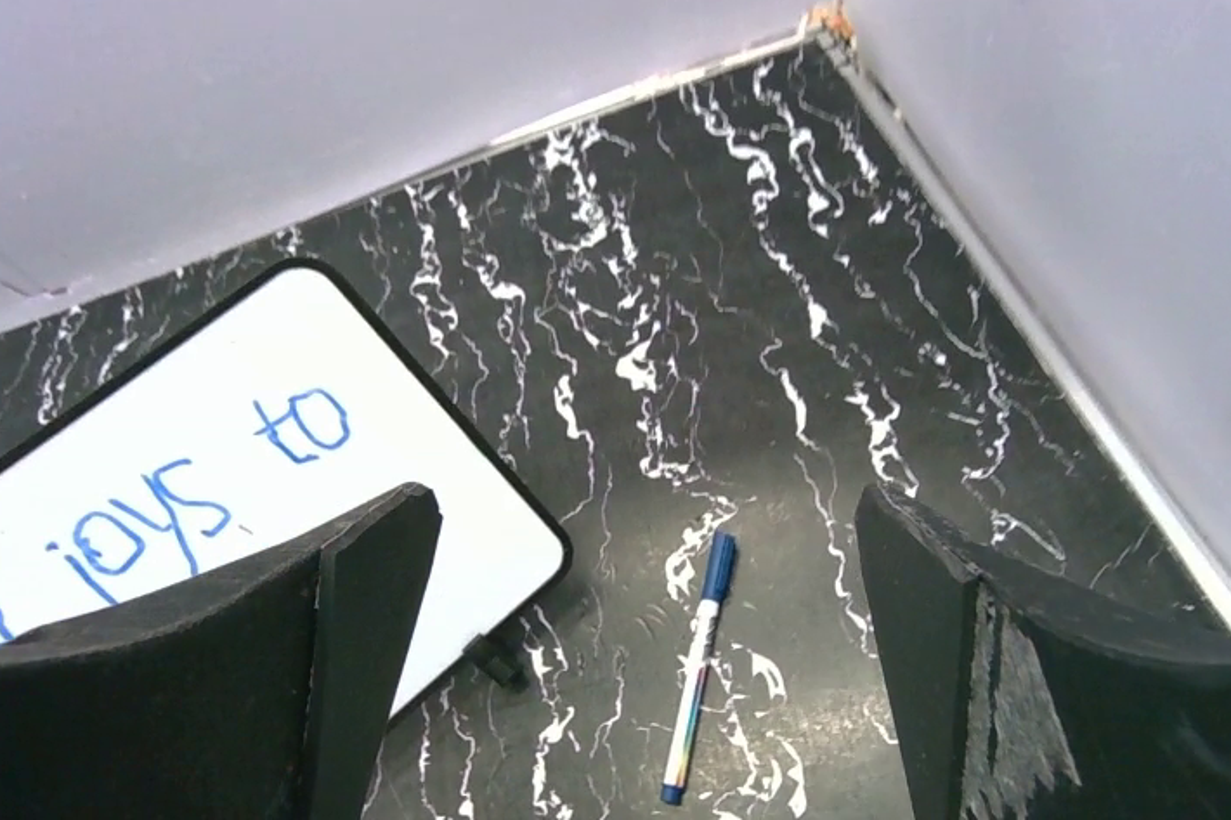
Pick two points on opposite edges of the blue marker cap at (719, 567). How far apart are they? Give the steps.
Real size ≈ 3.6 cm
Endpoints: (713, 599), (727, 535)
Apparent size = √((727 - 713)² + (599 - 535)²) = 66 px
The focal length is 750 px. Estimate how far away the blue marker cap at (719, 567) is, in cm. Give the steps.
Distance from the camera = focal length × real size / apparent size = 750 × 3.6 / 66 = 40.9 cm
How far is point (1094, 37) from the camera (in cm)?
35.9
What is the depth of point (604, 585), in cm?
43.1
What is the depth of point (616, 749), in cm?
38.2
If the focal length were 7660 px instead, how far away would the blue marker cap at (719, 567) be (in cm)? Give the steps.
Distance from the camera = focal length × real size / apparent size = 7660 × 3.6 / 66 = 417.8 cm
